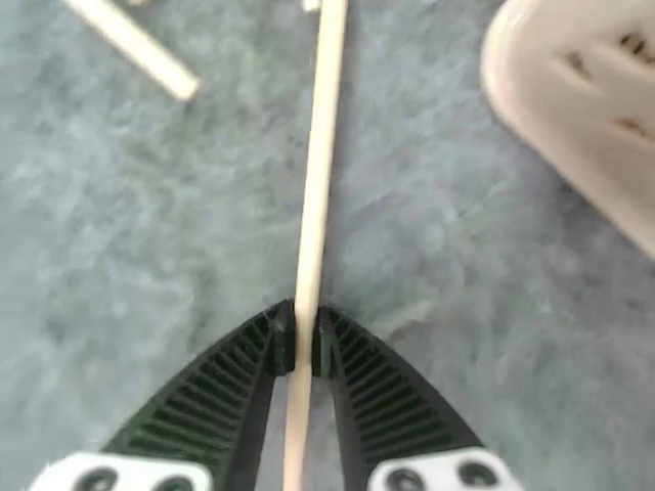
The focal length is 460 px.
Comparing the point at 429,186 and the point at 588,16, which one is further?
the point at 429,186

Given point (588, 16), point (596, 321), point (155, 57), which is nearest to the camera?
point (588, 16)

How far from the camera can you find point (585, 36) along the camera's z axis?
78 millimetres

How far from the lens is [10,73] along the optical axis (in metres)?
0.113

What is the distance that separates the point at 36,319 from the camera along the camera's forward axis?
0.123m

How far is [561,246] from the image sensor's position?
5.05 inches

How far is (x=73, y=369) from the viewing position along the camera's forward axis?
126mm

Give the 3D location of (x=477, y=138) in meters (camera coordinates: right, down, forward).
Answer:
(0.037, -0.028, 0.122)

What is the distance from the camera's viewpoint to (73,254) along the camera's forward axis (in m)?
0.121

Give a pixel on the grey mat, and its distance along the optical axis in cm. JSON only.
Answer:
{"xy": [123, 255], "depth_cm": 12.2}

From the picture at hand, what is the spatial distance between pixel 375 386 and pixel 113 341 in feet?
0.243

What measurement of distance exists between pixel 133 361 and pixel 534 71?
0.123 m

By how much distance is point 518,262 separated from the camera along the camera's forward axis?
5.06 inches

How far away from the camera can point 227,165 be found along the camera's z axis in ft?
0.392

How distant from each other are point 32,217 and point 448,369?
119 millimetres

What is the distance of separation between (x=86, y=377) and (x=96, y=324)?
16 mm

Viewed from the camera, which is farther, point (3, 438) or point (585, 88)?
point (3, 438)

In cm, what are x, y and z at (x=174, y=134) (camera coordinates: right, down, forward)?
(-4.1, -2.8, 11.7)
